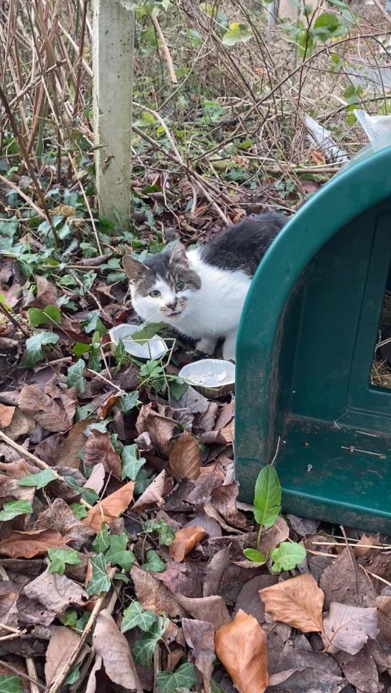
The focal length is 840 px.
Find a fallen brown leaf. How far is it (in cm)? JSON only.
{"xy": [55, 592], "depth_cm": 113.0}
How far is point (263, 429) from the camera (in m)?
1.206
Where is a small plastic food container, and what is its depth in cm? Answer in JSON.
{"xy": [138, 347], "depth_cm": 152.2}
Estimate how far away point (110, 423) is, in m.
1.362
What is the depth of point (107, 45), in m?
1.671
